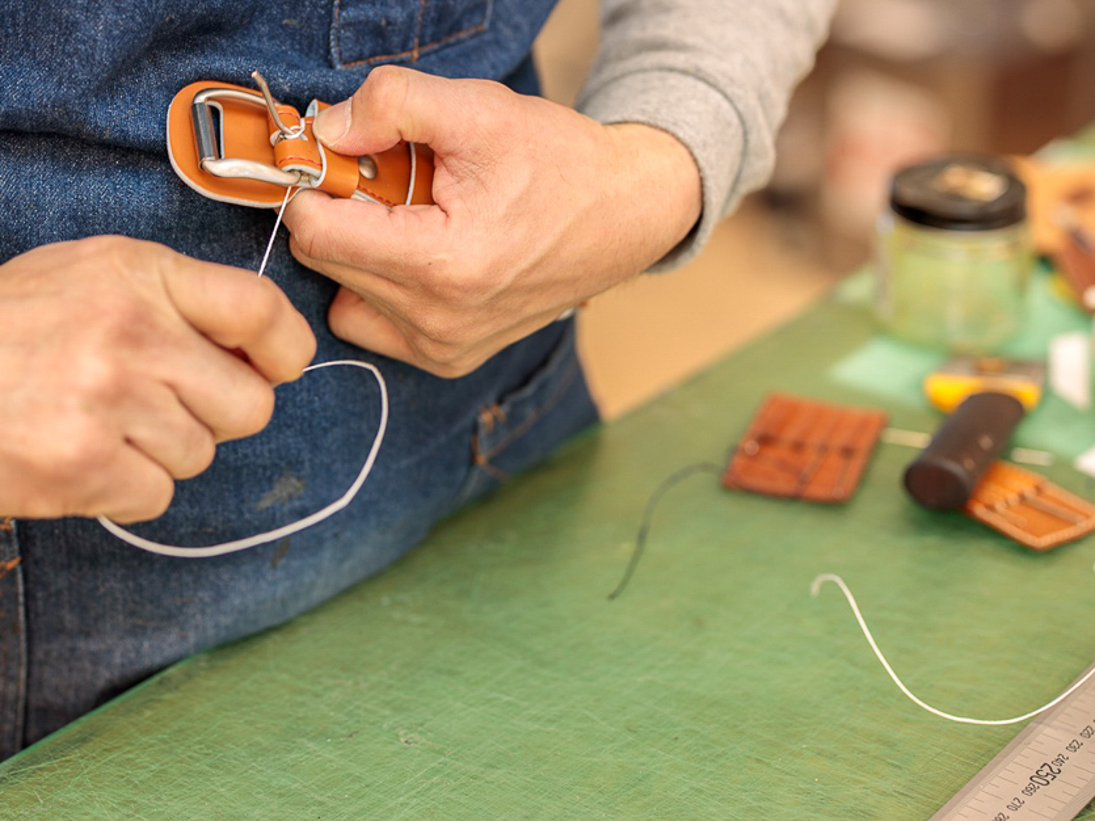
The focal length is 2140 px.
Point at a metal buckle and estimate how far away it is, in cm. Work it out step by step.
Pixel: (219, 150)
Endpoints: (192, 99), (310, 184)
Size in the image = sqrt((310 - 192)^2 + (184 - 99)^2) = 145 px
Actual size: about 4.8 cm
Distance = focal length * actual size / size in the image = 2140 * 4.8 / 145 = 70.8 cm
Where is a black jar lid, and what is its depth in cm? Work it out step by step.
Pixel: (960, 193)
Endpoints: (889, 192), (1024, 194)
Size in the image = sqrt((1024 - 889)^2 + (194 - 192)^2) = 135 px
Actual size: about 5.9 cm
Distance = focal length * actual size / size in the image = 2140 * 5.9 / 135 = 93.5 cm
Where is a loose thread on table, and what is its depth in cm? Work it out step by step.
Pixel: (648, 516)
Endpoints: (610, 598), (699, 460)
Size in the image = sqrt((699 - 610)^2 + (598 - 460)^2) = 164 px
Actual size: about 6.5 cm
Distance = focal length * actual size / size in the image = 2140 * 6.5 / 164 = 84.8 cm
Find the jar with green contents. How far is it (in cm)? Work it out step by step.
Pixel: (955, 253)
Endpoints: (948, 348), (961, 154)
Size in the image = sqrt((961 - 948)^2 + (348 - 154)^2) = 194 px
Actual size: about 8.4 cm
Distance = focal length * actual size / size in the image = 2140 * 8.4 / 194 = 92.7 cm
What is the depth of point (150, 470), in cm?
65.6
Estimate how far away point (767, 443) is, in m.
0.864
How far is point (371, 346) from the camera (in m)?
0.762
